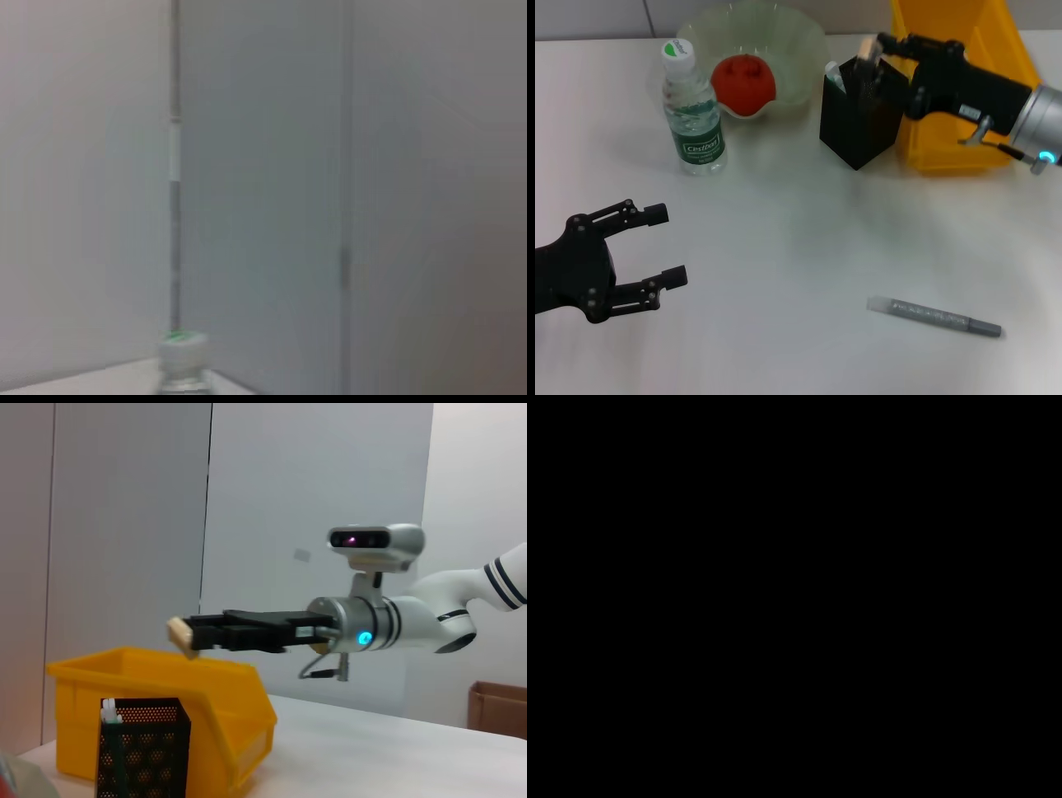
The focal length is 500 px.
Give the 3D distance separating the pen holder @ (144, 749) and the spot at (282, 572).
22.8 in
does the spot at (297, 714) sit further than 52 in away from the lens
no
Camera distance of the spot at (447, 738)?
29.9 in
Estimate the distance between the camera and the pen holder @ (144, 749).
16.0 in
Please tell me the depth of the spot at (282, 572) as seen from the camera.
37.0 in
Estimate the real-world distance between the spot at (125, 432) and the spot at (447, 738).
25.8 in
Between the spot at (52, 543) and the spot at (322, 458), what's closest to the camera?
the spot at (52, 543)
